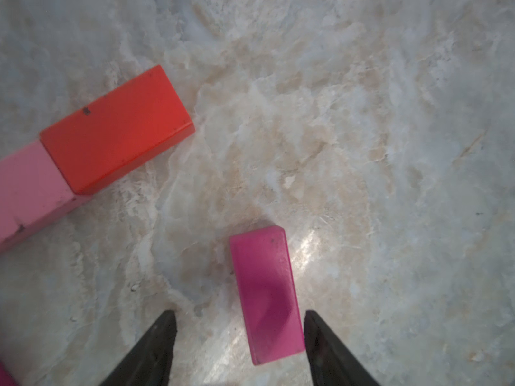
With respect to the fingers, the orange block at (x=100, y=142) is located on the left.
In this image, the pink block at (x=269, y=308) sits on the gripper's right.
Projected onto the approach axis, the distance from the fingertips to the pink block at (x=269, y=308) comes to 0.9 centimeters.
